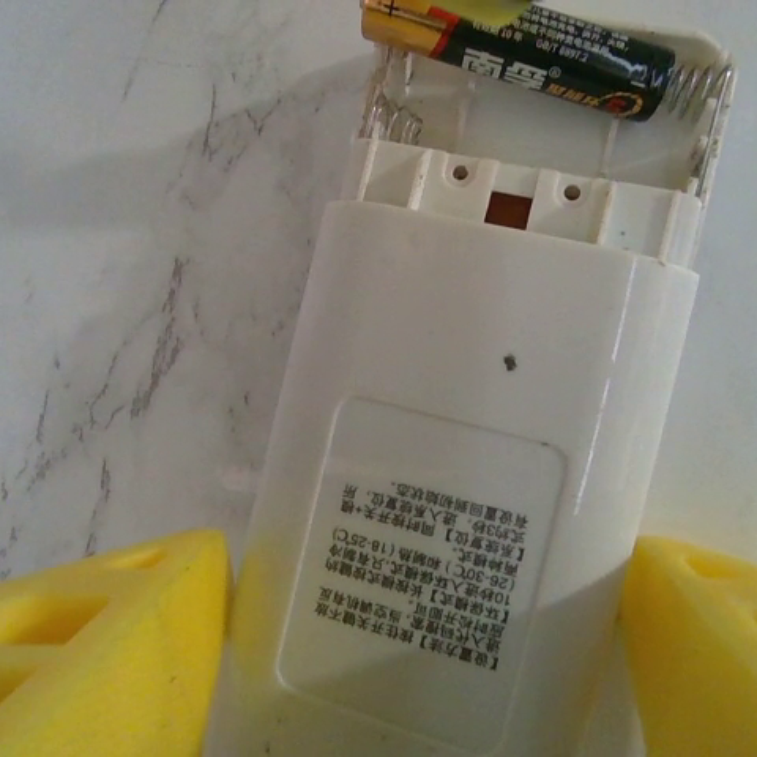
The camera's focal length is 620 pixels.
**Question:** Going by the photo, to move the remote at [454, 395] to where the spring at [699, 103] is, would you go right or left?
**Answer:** right

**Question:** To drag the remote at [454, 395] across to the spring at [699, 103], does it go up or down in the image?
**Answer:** up

